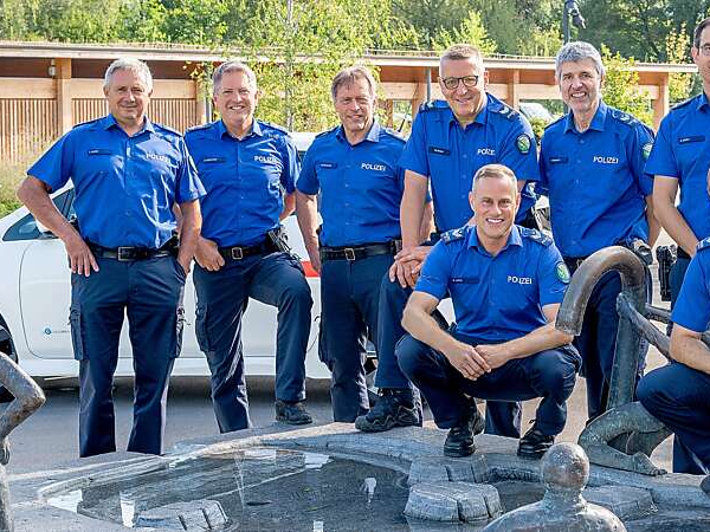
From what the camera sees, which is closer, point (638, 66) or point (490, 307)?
point (490, 307)

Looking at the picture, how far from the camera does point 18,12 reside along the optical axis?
42385mm

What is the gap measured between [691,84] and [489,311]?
43461 millimetres

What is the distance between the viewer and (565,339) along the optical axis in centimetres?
608

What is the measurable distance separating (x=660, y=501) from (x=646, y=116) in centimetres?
2115

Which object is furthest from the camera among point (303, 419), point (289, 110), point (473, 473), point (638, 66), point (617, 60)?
point (638, 66)

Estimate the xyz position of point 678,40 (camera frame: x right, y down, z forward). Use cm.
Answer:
(1007, -702, 4461)

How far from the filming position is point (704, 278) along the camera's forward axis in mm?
5589

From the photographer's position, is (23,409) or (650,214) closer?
(23,409)

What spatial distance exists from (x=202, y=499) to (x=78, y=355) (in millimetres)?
1497

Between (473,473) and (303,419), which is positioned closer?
(473,473)

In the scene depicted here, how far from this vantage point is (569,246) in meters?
6.89

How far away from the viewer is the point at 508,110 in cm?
698

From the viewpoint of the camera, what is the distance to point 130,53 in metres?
27.0

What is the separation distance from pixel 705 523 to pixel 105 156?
3.37 m

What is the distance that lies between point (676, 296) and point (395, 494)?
1703mm

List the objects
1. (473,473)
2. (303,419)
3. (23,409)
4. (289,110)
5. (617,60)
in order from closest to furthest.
(23,409), (473,473), (303,419), (289,110), (617,60)

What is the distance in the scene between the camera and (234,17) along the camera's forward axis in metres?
40.4

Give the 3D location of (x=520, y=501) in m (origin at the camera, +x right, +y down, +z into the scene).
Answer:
(0.66, 0.94, 5.75)

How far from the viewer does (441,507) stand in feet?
18.0

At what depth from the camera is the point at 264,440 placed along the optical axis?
6901mm

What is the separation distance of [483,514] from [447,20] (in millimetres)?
49986

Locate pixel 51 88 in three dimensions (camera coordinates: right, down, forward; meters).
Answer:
(-5.62, -3.30, 26.85)
